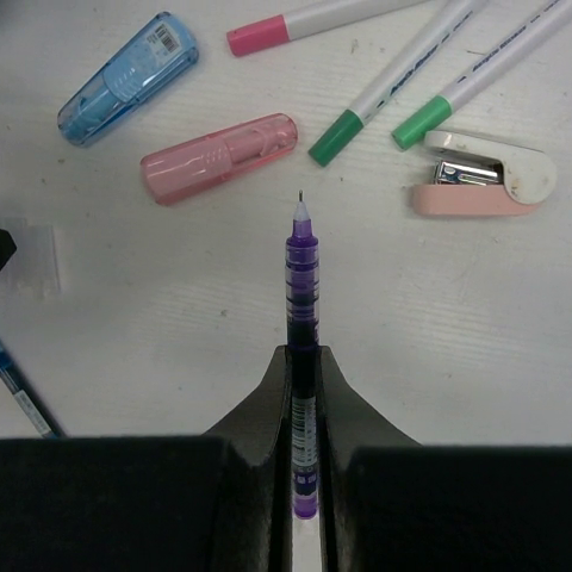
Estimate how far from the lens the purple pen located at x=299, y=274 is. Give it in cm. Number only.
13.1
how far away is the pink marker located at x=221, y=159 from the camera in this shot
Give it in cm. Number only.
24.3
Does the pink marker located at x=221, y=159 surpass 5 cm in width? Answer yes or no.
No.
The pink-capped white pen located at x=302, y=22 — depth in cm? Number only.
23.4
how big is the pink marker located at x=221, y=159 lengthwise
Give it in cm. Number only.
8.5
